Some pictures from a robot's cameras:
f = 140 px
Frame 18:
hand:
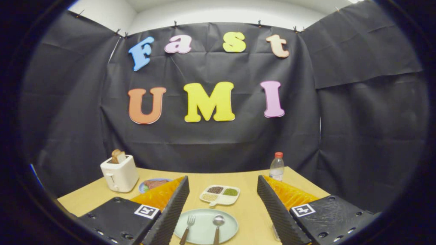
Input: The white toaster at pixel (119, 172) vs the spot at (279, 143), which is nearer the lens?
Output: The white toaster at pixel (119, 172)
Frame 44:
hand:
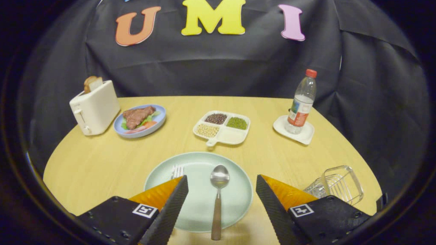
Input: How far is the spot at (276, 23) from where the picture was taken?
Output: 54.8 cm
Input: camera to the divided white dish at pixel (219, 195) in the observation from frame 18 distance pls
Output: 52.7 cm
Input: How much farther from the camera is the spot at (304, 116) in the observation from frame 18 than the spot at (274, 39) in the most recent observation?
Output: 31.9 cm
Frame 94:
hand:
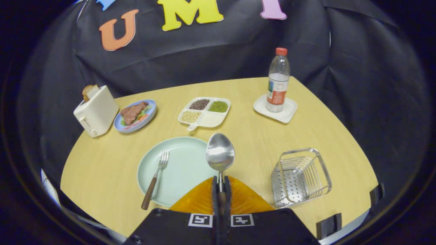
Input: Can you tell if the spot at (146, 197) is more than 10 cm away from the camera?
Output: Yes
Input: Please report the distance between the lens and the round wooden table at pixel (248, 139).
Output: 36.5 cm
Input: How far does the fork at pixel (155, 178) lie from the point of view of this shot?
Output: 26.3 cm
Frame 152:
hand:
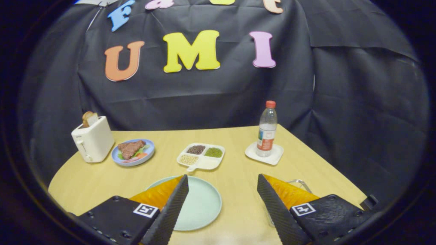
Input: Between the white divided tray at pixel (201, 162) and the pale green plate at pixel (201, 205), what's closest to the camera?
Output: The pale green plate
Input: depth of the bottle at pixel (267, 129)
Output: 45.0 cm
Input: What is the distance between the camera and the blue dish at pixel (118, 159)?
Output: 41.7 cm
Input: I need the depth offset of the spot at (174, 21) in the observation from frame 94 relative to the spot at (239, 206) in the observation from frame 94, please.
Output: 46.2 cm
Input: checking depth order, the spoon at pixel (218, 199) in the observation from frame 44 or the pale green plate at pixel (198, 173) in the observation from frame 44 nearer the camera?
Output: The spoon
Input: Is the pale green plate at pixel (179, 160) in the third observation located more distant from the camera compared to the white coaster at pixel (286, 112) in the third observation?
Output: No
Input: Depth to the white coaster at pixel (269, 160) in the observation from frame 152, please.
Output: 46.1 cm
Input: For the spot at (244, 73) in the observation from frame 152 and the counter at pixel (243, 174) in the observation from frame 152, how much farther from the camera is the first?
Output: 42.6 cm
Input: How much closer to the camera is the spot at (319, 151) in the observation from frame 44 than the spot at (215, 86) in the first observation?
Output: 64.8 cm
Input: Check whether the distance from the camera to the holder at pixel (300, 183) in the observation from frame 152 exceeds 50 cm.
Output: No
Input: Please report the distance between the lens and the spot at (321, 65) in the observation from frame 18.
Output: 80.7 cm
